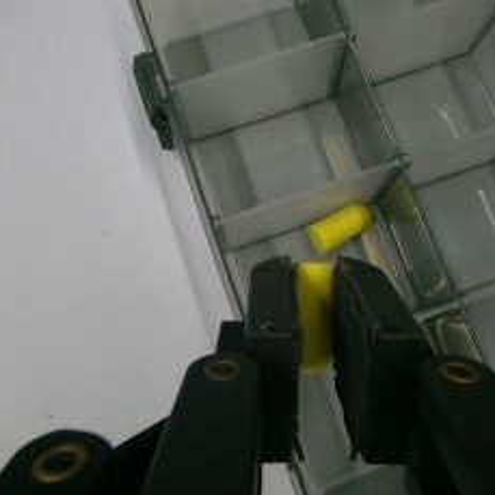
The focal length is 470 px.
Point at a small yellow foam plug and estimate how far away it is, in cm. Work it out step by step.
Position in the image: (331, 232)
Endpoints: (312, 241), (370, 212)
Apparent size = √((370 - 312)² + (241 - 212)²) = 65 px
True size ≈ 2.5 cm
Distance = focal length × true size / apparent size = 470 × 2.5 / 65 = 18.1 cm
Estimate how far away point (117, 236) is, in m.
0.189
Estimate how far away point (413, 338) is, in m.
0.066
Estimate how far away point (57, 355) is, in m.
0.181
